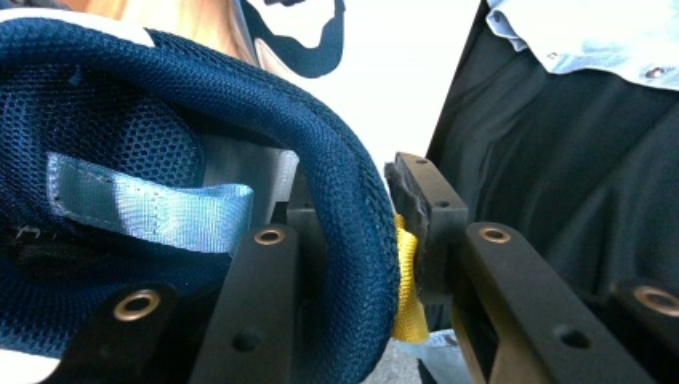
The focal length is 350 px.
> Range to the surface at [550, 72]? Roughly is fine.
I'd say 35 centimetres.
> Range to the surface at [329, 314]? Roughly is fine.
I'd say 8 centimetres.
> Range to the surface at [192, 336]? Roughly is fine.
I'd say 6 centimetres.
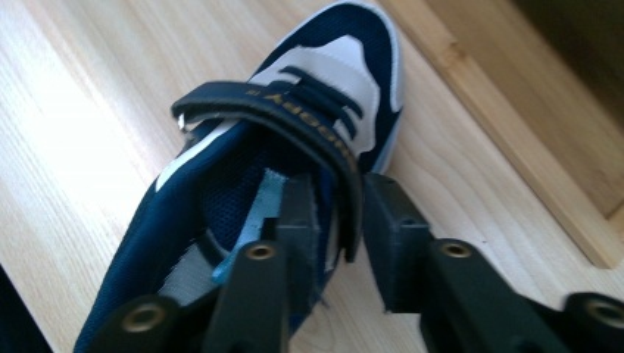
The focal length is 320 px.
> Range to the dark strap located at [281, 119]? Roughly is fine.
I'd say 9 centimetres.
> Range to the surface at [433, 80]? Roughly is fine.
I'd say 22 centimetres.
> Range to the surface at [570, 284]? Roughly is fine.
I'd say 20 centimetres.
